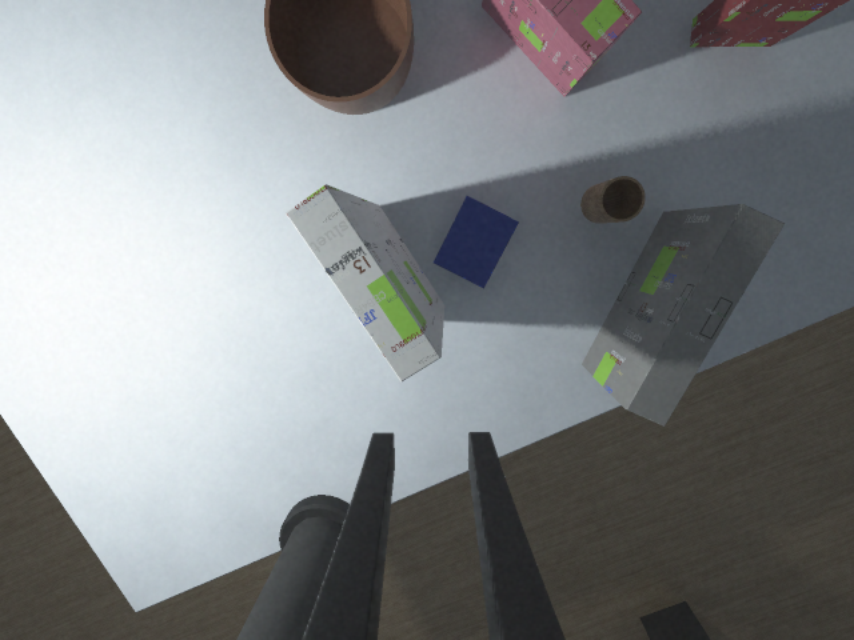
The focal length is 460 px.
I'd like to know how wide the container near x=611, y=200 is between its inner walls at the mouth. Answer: 3.2 centimeters.
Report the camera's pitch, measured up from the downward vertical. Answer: 11 degrees.
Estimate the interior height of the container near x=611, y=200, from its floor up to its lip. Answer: 4.8 centimeters.
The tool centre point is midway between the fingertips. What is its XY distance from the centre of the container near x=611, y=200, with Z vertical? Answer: 16.7 centimeters.
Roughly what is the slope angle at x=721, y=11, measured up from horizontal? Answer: 90 degrees.
